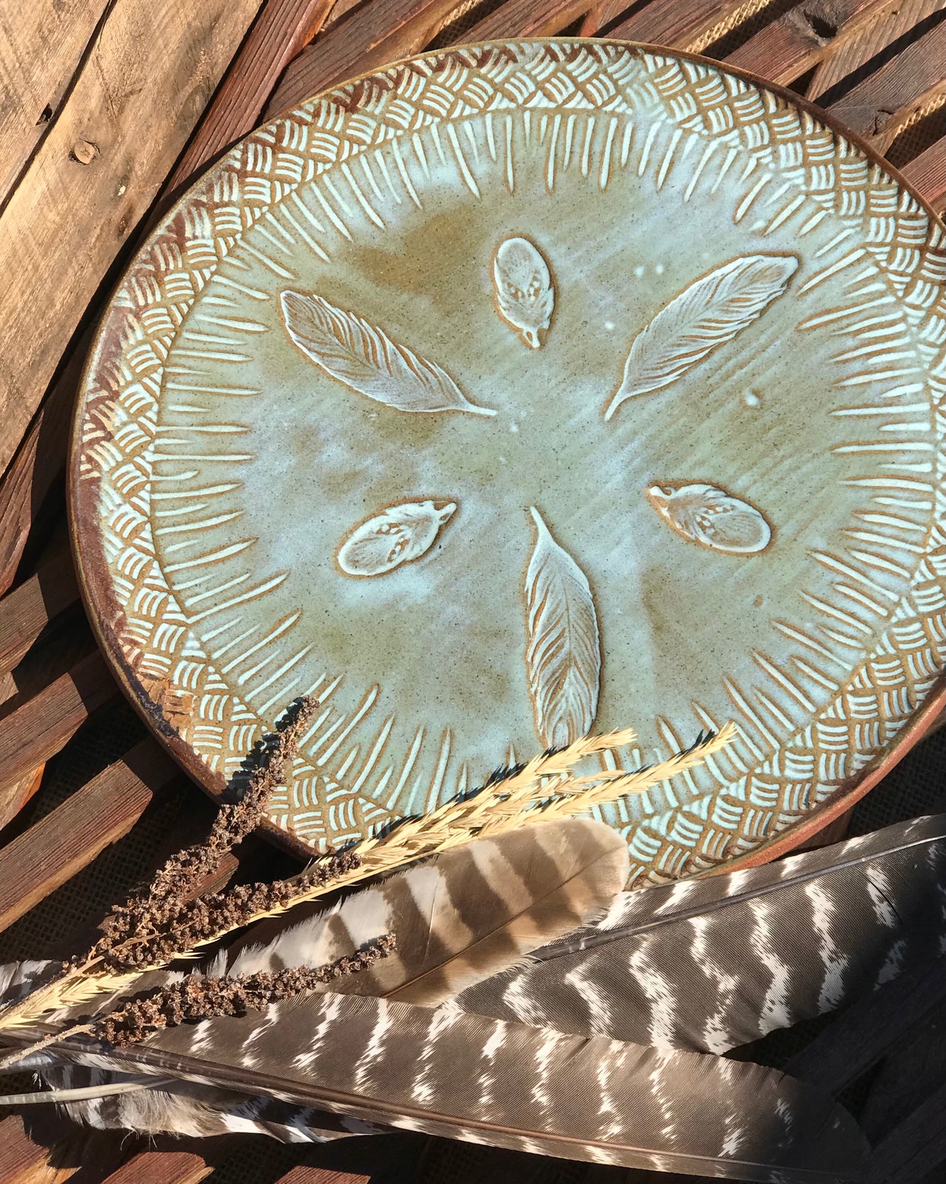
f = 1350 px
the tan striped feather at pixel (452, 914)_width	4.5 cm
